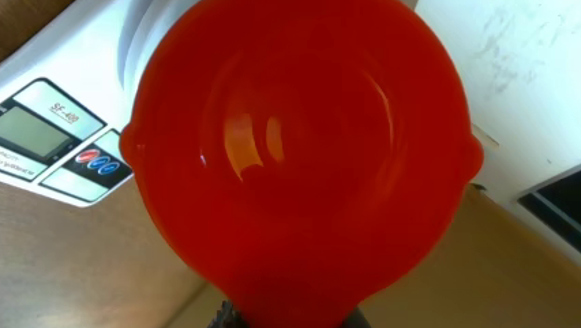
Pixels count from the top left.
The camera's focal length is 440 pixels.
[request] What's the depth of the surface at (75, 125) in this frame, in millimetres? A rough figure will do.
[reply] 248 mm
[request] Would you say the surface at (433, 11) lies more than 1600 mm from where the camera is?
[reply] No
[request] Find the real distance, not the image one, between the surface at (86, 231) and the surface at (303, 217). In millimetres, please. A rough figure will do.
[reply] 354 mm
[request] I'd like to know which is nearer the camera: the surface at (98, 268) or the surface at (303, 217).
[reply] The surface at (303, 217)
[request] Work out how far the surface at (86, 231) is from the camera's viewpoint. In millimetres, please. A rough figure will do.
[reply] 390 mm
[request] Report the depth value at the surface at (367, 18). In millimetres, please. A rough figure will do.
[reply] 86 mm
